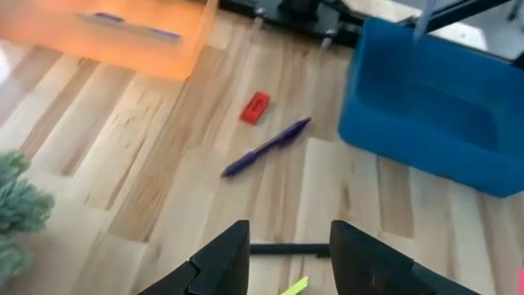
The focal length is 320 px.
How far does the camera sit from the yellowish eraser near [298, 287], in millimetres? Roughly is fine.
Approx. 278 mm.
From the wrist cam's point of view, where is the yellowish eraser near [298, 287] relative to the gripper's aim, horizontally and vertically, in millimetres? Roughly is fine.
17 mm to the right; 126 mm down.
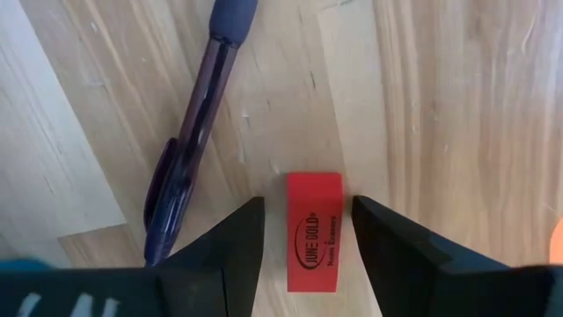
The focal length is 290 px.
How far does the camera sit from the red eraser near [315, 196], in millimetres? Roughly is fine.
Approx. 99 mm.
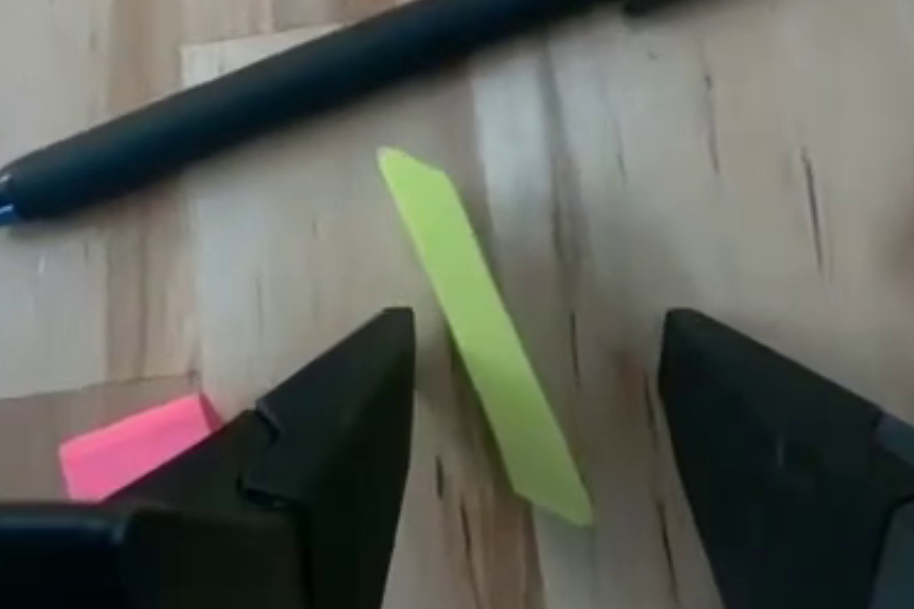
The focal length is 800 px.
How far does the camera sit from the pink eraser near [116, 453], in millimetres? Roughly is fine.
Approx. 106 mm.
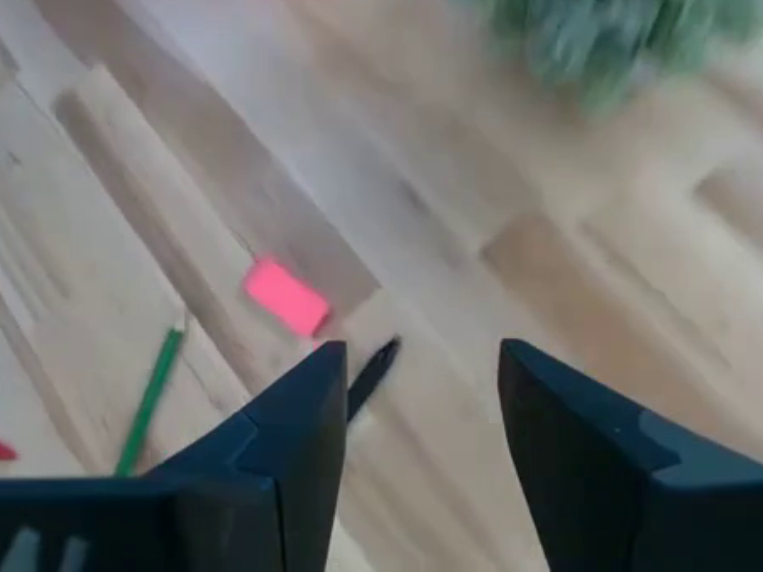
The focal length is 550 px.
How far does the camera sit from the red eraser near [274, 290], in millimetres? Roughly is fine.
Approx. 283 mm.
